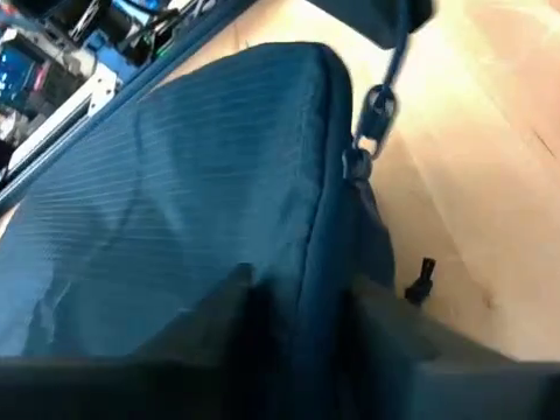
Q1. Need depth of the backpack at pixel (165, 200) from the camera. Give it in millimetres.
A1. 193

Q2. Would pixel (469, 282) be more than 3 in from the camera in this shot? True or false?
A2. True

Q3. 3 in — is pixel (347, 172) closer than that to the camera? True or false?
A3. False

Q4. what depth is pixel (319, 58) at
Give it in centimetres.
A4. 12.7

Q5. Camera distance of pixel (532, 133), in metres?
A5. 0.176

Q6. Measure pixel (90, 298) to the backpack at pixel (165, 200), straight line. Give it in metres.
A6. 0.076

